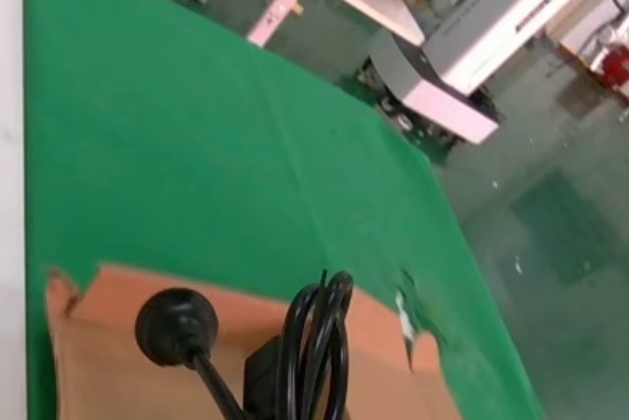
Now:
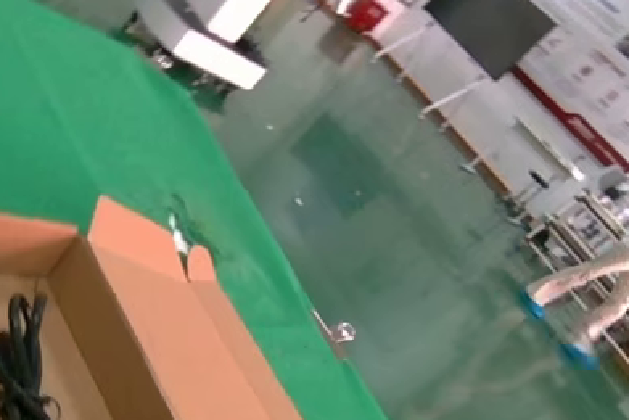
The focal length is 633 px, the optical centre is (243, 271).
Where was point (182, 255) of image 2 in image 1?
[407, 341]
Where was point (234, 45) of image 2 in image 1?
[467, 98]
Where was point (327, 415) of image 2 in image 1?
out of view
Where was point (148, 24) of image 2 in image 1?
[379, 72]
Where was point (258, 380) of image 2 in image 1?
out of view
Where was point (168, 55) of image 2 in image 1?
[397, 104]
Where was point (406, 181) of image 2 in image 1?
out of view
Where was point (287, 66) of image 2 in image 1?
[519, 119]
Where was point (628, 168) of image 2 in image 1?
out of view
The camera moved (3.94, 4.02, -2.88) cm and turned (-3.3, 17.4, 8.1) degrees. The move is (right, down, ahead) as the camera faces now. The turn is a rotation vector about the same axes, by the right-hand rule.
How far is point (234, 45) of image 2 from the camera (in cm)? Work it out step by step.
Match in image 1: (467, 98)
Lens distortion: small
Corrected for the turn = (467, 98) rotated by (3.3, -17.4, -8.1) degrees = (241, 52)
Shift in x = 241 - 234 = 7 px, too small to triangulate
Depth ~ 312.2 cm
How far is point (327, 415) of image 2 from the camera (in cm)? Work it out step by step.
Match in image 1: out of view, so can't triangulate
Depth ~ 65.9 cm
